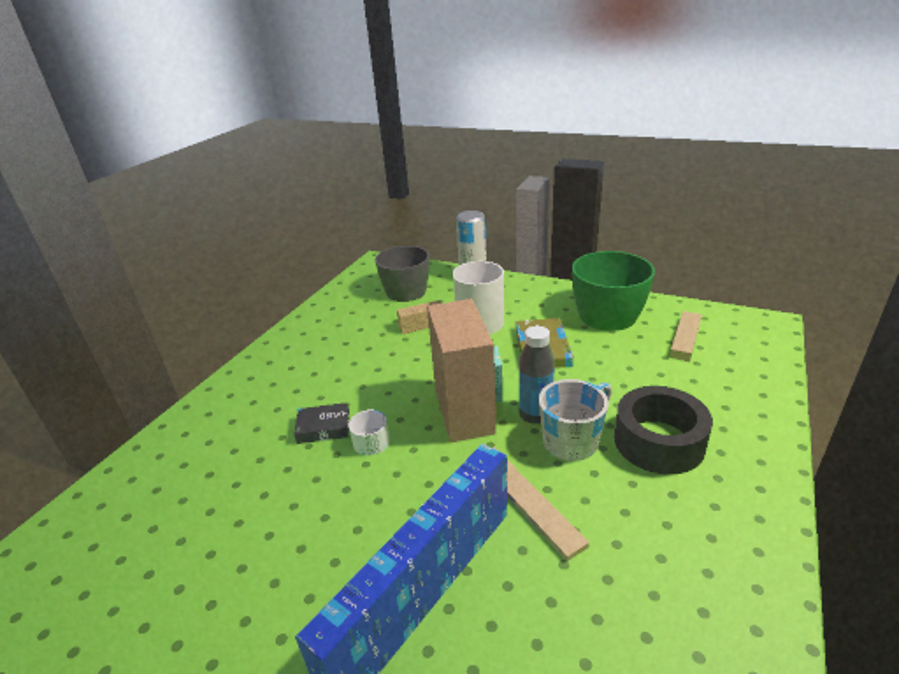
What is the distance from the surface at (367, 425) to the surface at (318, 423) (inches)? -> around 2.6 inches
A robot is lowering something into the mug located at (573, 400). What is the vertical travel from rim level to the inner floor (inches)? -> around 2.5 inches
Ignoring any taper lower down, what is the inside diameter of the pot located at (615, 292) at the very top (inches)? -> around 4.8 inches
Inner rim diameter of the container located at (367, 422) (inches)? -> around 1.8 inches
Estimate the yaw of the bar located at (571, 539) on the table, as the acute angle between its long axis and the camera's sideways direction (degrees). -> around 59 deg
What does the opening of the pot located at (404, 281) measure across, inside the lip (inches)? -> around 3.7 inches
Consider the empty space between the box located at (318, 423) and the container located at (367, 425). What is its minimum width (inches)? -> around 0.4 inches
